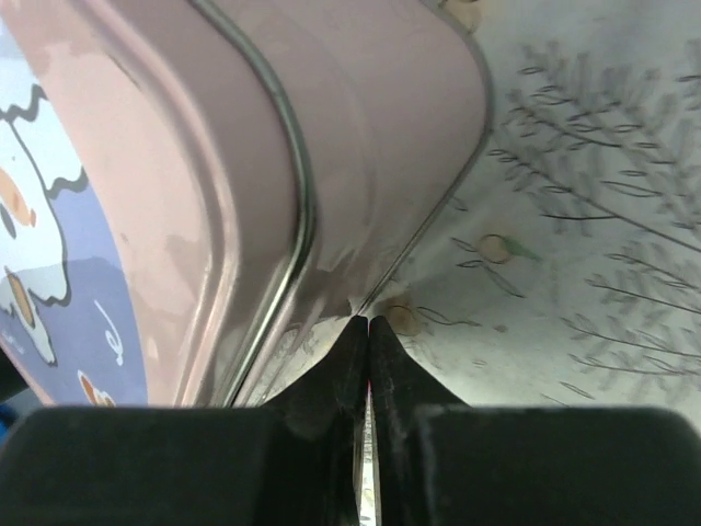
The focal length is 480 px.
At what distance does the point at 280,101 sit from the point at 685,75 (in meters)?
0.068

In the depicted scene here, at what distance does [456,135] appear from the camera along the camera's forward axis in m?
0.095

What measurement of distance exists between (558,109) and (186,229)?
0.242ft

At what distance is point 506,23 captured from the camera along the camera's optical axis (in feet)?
0.299

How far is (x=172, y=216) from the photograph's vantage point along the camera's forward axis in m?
0.066

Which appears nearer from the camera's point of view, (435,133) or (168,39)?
(168,39)

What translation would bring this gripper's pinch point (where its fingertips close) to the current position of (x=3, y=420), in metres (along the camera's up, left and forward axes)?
(-0.224, 0.542, 0.599)

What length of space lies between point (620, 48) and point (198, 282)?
0.082 meters

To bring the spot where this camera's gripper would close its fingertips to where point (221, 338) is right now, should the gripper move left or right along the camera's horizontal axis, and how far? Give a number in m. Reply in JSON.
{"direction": "left", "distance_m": 0.026}

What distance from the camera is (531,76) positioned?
92 millimetres

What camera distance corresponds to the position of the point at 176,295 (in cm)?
7.4

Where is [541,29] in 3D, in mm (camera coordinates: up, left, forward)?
(44, -36, 88)

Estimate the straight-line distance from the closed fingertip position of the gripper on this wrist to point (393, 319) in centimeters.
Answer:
0.8

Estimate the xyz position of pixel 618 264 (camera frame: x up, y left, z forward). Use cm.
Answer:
(0.0, -5.7, 9.8)

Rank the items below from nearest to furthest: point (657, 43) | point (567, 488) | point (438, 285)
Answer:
point (567, 488)
point (657, 43)
point (438, 285)

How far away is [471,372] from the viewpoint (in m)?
0.137

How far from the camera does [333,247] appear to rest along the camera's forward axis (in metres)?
0.078

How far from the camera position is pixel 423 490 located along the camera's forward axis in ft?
0.108

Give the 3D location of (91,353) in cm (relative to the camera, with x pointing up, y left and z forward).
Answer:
(-2.2, 6.2, 11.6)

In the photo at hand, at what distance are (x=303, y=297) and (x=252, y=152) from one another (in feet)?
0.099

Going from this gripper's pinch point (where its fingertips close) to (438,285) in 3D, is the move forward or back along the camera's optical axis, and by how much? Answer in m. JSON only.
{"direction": "back", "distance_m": 0.019}

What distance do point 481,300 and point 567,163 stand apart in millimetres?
43

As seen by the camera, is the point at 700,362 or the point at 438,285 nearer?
the point at 700,362

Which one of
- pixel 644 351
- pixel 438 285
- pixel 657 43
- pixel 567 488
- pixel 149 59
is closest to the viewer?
pixel 567 488

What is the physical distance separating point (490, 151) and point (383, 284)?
2.09 inches

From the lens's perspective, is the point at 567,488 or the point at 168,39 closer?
the point at 567,488

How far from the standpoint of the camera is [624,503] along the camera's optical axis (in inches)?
1.13
